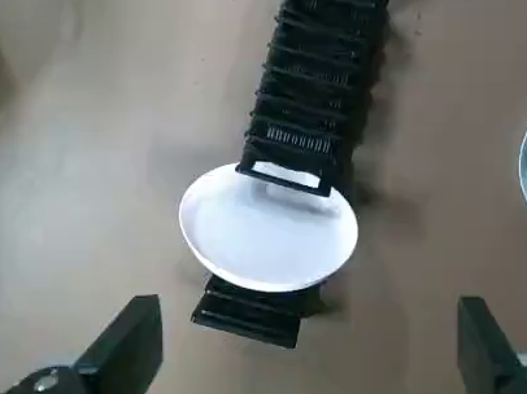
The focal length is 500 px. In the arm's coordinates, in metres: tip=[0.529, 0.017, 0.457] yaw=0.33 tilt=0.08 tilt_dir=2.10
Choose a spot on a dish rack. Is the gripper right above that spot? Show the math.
Dish rack: at (308, 117)
Where the gripper would land: (340, 159)
Offset right in the image ≈ -0.037 m
Offset up in the image ≈ 0.050 m
Image right, in the arm's axes = (cos(yaw), sin(yaw)) = (cos(0.33), sin(0.33)) = (0.946, 0.324)
Image up, in the arm's axes = (-sin(yaw), cos(yaw)) = (-0.324, 0.946)
Move = offset right × image right + offset up × image up = -0.037 × (0.946, 0.324) + 0.050 × (-0.324, 0.946) = (-0.051, 0.035) m
Target = tip + move = (0.529, 0.017) + (-0.051, 0.035) = (0.478, 0.052) m
Length of the move = √((-0.051)² + 0.035²) = 0.062 m
Lined up (within 0.02 m)? 0.062 ≥ 0.02, so no
